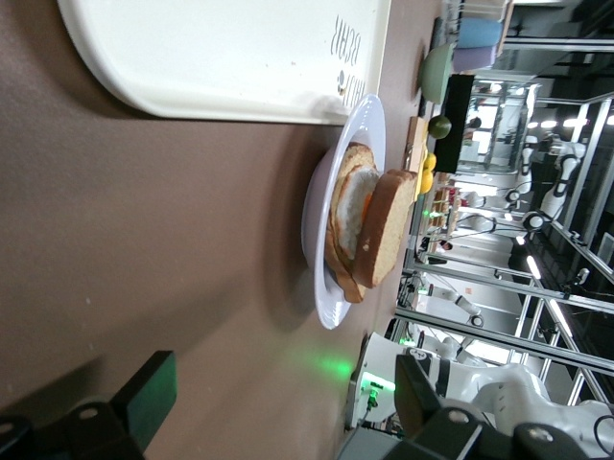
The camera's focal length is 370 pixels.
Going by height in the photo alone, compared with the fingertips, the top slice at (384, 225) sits higher.
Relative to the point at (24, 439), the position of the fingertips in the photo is higher.
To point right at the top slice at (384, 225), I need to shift 7.2 centimetres to the right and 5.6 centimetres up.
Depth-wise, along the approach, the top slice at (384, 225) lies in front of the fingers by 15.3 centimetres.
